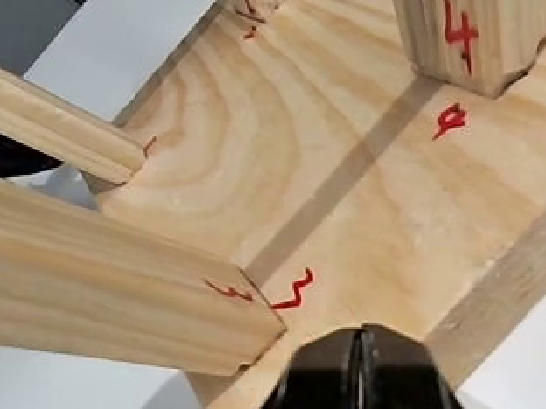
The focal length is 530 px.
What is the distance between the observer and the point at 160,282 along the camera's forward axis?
0.12 metres

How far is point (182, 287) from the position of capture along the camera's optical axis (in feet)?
0.40

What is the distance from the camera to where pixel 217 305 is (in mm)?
125

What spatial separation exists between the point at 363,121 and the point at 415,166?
3.2cm

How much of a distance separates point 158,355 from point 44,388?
5.99 inches

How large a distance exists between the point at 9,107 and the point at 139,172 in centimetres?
5.1

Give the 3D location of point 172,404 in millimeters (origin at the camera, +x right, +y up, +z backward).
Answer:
(-35, -69, -182)

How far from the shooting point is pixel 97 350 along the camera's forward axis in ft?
0.38

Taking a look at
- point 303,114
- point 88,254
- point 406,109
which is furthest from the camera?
point 303,114

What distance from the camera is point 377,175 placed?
0.482ft

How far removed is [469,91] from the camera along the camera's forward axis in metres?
0.14

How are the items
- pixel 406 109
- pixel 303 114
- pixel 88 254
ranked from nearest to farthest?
pixel 88 254 → pixel 406 109 → pixel 303 114

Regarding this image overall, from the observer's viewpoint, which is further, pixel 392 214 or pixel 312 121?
pixel 312 121

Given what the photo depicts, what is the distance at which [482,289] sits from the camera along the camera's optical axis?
0.11 meters

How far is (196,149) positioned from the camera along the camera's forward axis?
228 millimetres

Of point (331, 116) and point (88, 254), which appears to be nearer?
point (88, 254)

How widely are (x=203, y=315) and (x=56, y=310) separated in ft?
0.10

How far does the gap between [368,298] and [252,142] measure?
96 mm

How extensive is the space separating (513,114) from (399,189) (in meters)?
0.03

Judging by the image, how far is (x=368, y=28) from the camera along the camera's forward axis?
0.648 ft

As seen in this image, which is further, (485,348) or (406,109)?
(406,109)

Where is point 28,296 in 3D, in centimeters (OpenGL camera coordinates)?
(-4.4, -1.7, -10.4)

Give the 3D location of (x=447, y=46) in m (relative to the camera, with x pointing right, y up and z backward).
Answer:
(0.045, 0.040, -0.141)
